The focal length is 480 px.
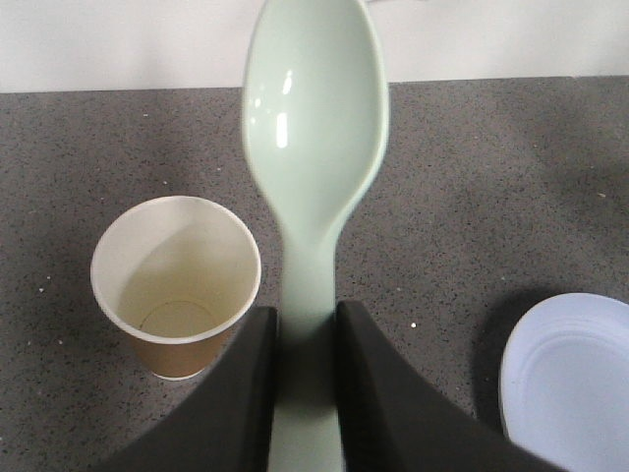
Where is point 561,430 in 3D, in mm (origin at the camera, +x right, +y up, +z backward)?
(196, -169, -378)

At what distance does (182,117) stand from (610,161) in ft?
1.644

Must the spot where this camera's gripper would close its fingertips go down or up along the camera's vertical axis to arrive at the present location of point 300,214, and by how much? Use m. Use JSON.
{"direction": "up", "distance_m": 0.029}

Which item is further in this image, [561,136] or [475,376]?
[561,136]

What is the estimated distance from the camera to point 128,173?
0.429 metres

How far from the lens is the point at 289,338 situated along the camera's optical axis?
0.105 metres

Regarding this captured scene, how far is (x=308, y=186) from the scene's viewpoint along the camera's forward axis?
0.117m

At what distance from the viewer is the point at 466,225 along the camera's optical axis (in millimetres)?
485

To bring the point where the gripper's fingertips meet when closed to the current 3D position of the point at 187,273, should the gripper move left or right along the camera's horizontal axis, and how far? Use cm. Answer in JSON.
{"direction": "left", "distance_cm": 8.3}

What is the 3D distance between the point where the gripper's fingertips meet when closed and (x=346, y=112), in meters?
0.056

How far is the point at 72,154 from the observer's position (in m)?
0.426

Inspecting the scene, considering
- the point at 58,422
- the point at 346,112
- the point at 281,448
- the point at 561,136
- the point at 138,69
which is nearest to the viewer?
the point at 281,448

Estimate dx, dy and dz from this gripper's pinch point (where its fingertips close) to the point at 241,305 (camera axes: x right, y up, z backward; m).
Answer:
(-0.036, -0.020, -0.140)

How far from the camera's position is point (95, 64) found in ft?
1.469

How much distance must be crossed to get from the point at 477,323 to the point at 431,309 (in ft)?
0.134

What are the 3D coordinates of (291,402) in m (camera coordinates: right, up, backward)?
(-0.003, -0.040, -0.102)

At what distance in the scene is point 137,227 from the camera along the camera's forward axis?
27.4 cm

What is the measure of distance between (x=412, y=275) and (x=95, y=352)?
0.869 feet

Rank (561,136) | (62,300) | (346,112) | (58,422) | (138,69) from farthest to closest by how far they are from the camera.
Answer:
(561,136), (138,69), (62,300), (58,422), (346,112)

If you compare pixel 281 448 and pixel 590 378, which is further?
pixel 590 378

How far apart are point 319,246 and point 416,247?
0.359 m

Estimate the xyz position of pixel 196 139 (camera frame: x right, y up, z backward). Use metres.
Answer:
(-0.108, 0.070, -0.467)

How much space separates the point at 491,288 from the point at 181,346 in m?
0.311

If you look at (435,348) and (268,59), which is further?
(435,348)

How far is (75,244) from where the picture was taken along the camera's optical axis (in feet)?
1.252

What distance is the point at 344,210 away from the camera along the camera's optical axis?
0.379 feet

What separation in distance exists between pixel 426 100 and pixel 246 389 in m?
0.543
